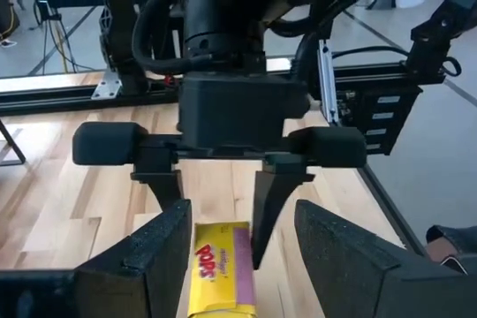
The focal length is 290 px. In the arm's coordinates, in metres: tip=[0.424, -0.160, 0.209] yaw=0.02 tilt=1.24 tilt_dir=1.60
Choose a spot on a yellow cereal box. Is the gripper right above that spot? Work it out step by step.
Yellow cereal box: at (222, 287)
Spot straight below the gripper: (238, 312)
Error right in the picture: about -0.009 m
Error up in the picture: about 0.014 m
Picture right, in the arm's axes = (cos(yaw), sin(yaw)) = (cos(0.02), sin(0.02)) = (1.000, 0.020)
Picture up, in the arm's axes = (-sin(yaw), cos(yaw)) = (-0.020, 1.000)
Move = error right * picture right + error up * picture up = -0.009 * (1.000, 0.020) + 0.014 * (-0.020, 1.000) = (-0.009, 0.014) m
Target = tip + move = (0.424, -0.160) + (-0.009, 0.014) = (0.415, -0.146) m
Distance to move = sqrt((-0.009)^2 + 0.014^2) = 0.017 m
Lined up (within 0.02 m)? 0.017 < 0.02, so yes
